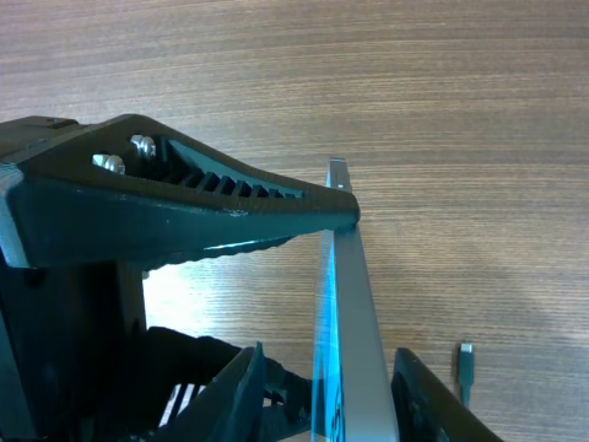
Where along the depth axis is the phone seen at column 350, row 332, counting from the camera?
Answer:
Seen from the camera, the phone seen at column 350, row 332 lies at a depth of 0.07 meters.
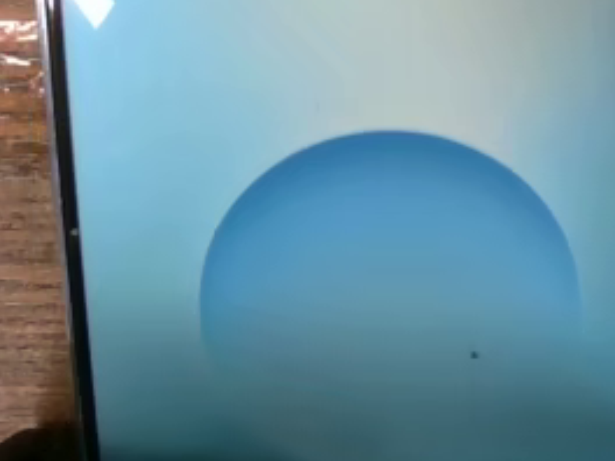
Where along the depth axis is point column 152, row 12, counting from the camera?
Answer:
Seen from the camera, point column 152, row 12 lies at a depth of 0.07 meters.
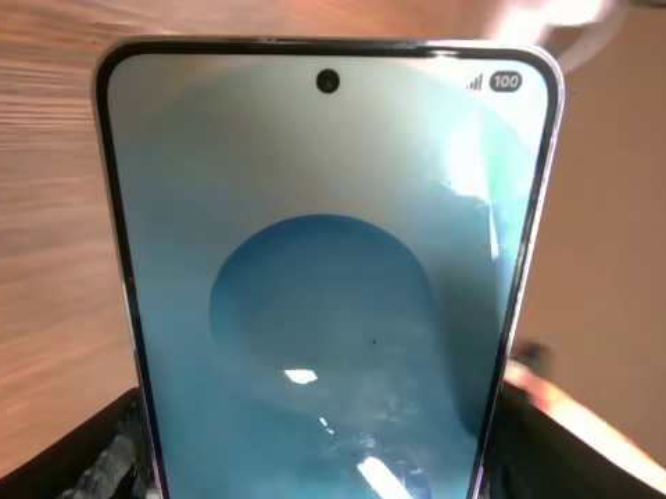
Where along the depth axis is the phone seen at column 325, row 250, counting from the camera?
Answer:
Seen from the camera, the phone seen at column 325, row 250 lies at a depth of 0.08 meters.
